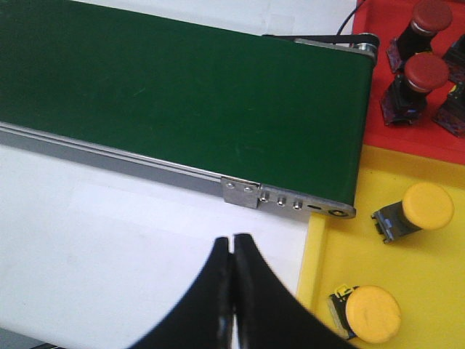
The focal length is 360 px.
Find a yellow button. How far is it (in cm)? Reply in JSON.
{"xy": [372, 309], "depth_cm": 25.4}
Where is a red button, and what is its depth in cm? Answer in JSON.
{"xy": [431, 16], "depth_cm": 34.6}
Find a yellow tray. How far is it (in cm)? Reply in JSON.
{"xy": [420, 267], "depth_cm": 33.4}
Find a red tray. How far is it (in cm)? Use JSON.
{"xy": [385, 18], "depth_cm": 44.3}
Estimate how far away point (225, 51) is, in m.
0.35
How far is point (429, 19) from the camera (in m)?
0.34
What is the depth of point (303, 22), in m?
0.45
